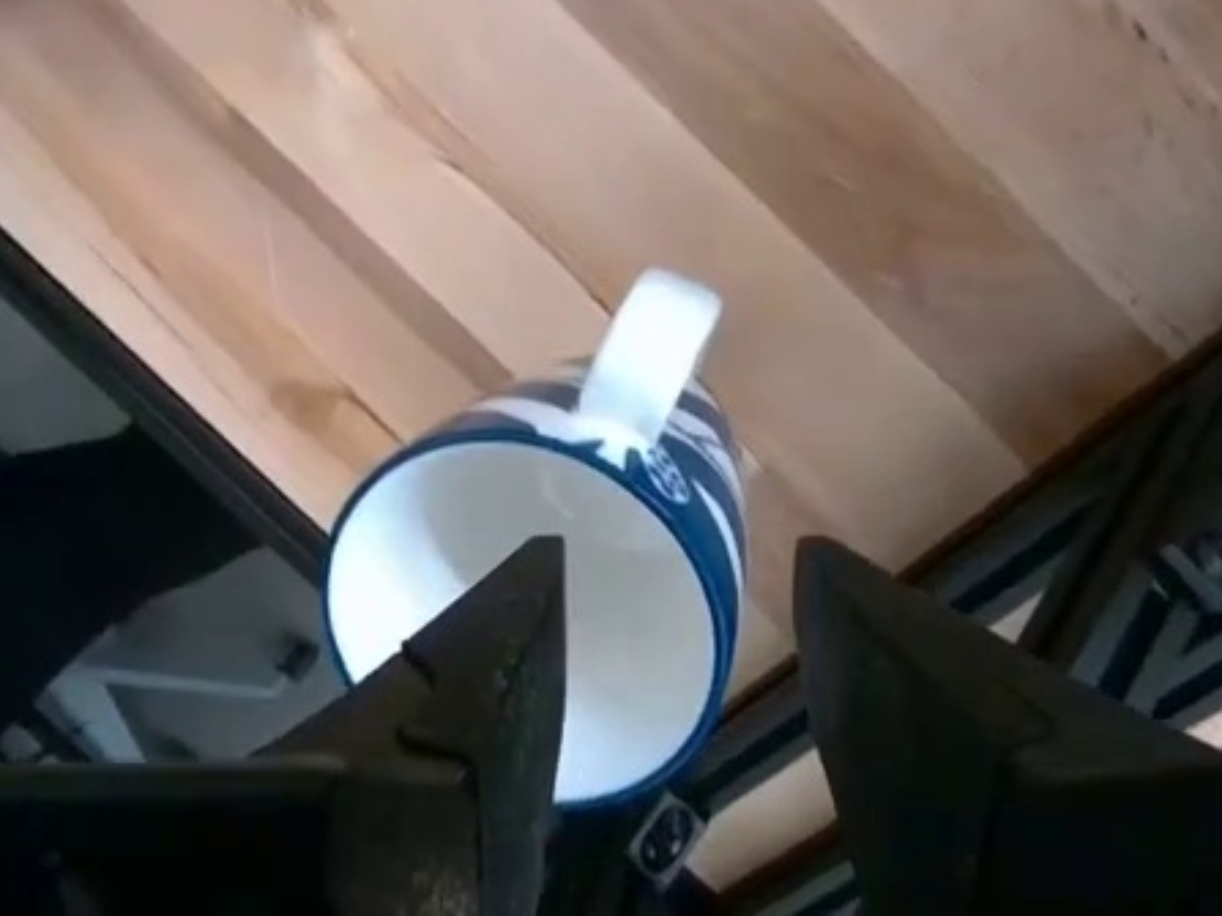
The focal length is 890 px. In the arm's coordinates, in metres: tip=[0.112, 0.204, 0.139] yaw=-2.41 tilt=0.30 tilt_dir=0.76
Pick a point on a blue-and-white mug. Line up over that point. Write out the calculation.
Blue-and-white mug: at (589, 455)
Where the gripper would land: (804, 308)
Error right in the picture ~ -0.027 m
Error up in the picture ~ -0.005 m
Picture right, in the arm's axes = (cos(yaw), sin(yaw)) = (cos(-2.41), sin(-2.41)) = (-0.744, -0.668)
Picture up, in the arm's axes = (-sin(yaw), cos(yaw)) = (0.668, -0.744)
Move = error right * picture right + error up * picture up = -0.027 * (-0.744, -0.668) + (-0.005) * (0.668, -0.744) = (0.017, 0.022) m
Target = tip + move = (0.112, 0.204) + (0.017, 0.022) = (0.129, 0.226) m
Length of the move = sqrt(0.017**2 + 0.022**2) = 0.028 m
Already lined up (within 0.02 m)? 0.028 >= 0.02, so no
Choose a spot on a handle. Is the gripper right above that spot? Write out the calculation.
Handle: at (660, 329)
Where the gripper would land: (804, 308)
Error right in the picture ~ -0.019 m
Error up in the picture ~ 0.015 m (as if seen from straight overhead; perspective puts the point's pixel below the landing spot)
Picture right, in the arm's axes = (cos(yaw), sin(yaw)) = (cos(-2.41), sin(-2.41)) = (-0.744, -0.668)
Picture up, in the arm's axes = (-sin(yaw), cos(yaw)) = (0.668, -0.744)
Move = error right * picture right + error up * picture up = -0.019 * (-0.744, -0.668) + 0.015 * (0.668, -0.744) = (0.024, 0.002) m
Target = tip + move = (0.112, 0.204) + (0.024, 0.002) = (0.136, 0.206) m
Length of the move = sqrt(0.024**2 + 0.002**2) = 0.024 m
Lined up (within 0.02 m)? 0.024 >= 0.02, so no
